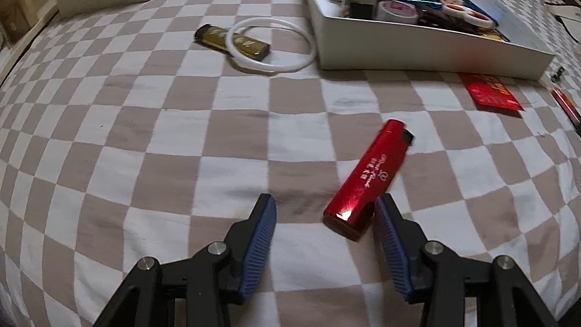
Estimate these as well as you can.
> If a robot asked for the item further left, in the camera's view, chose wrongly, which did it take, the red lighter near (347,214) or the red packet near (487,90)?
the red packet
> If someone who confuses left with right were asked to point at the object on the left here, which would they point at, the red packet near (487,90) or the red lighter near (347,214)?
the red packet
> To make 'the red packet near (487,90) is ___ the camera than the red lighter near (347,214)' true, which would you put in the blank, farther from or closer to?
farther from
